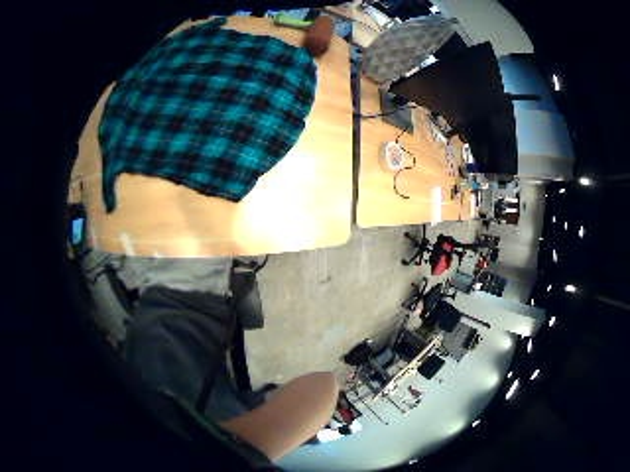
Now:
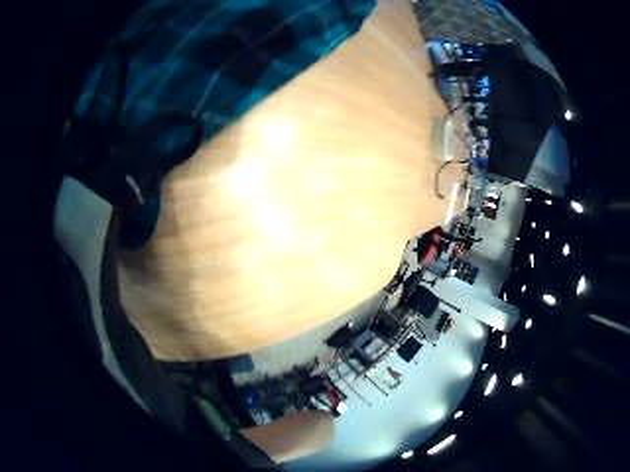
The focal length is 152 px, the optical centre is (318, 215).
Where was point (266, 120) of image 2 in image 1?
[274, 169]
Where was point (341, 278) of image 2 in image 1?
[304, 222]
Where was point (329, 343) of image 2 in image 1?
[347, 360]
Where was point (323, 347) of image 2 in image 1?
[341, 364]
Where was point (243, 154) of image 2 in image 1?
[269, 177]
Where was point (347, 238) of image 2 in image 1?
[303, 204]
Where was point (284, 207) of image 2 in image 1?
[279, 190]
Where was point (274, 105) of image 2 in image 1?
[275, 165]
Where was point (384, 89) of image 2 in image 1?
[314, 148]
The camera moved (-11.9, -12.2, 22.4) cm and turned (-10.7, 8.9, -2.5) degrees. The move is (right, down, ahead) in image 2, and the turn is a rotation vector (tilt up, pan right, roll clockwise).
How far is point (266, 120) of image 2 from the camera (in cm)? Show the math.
Same point in image 1: (274, 169)
Lens distortion: too large to triangulate
Estimated depth ≈ 7.2 cm
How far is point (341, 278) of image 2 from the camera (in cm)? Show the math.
Same point in image 1: (304, 222)
Lens distortion: small
Corrected for the turn = (304, 222) rotated by (10.7, -8.9, 2.5) degrees = (280, 192)
Disparity in y = 192 − 278 = -86 px
Pixels from centre = 192 − 215 = -23 px
Depth = (focal length × move down − pixels from centre × move ahead) / disparity = (152 × (-12.2) − (-23) × 22.4) / (-86) = (-1854.4 − (-515.2)) / (-86) = -1339.2 / (-86) = 15.6 cm
